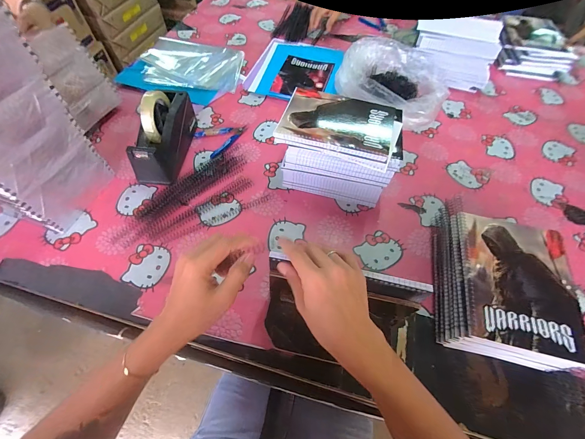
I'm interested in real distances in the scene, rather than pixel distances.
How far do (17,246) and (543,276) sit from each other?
34.52 inches

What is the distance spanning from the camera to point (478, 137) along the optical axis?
72.0 centimetres

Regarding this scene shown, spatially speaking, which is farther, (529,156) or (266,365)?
(529,156)

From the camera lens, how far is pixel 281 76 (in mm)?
818

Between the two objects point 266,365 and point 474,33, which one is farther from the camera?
point 474,33

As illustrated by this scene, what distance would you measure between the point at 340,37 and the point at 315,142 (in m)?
0.734

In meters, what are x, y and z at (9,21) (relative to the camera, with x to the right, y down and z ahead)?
(-0.367, -0.257, 0.364)

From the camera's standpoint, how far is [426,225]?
56.5 cm

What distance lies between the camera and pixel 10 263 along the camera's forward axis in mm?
498

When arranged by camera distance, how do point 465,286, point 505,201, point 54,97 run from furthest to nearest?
point 505,201 → point 54,97 → point 465,286

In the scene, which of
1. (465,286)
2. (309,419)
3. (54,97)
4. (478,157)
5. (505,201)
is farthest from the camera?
(478,157)

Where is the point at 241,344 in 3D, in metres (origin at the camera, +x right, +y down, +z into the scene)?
(-0.079, 0.195, 0.436)

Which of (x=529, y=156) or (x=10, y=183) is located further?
(x=529, y=156)

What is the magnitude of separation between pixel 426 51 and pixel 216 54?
0.623 meters

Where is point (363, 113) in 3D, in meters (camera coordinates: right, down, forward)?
(0.136, -0.205, 0.542)

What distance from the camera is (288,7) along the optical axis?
3.552 ft

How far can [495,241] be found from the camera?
1.439 ft

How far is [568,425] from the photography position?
39.6 cm

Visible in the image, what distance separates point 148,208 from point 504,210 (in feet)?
2.407

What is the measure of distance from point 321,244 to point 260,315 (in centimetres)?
17.0

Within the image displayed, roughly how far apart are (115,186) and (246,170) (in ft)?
0.911

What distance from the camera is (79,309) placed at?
462 mm

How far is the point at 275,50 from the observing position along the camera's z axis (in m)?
0.913
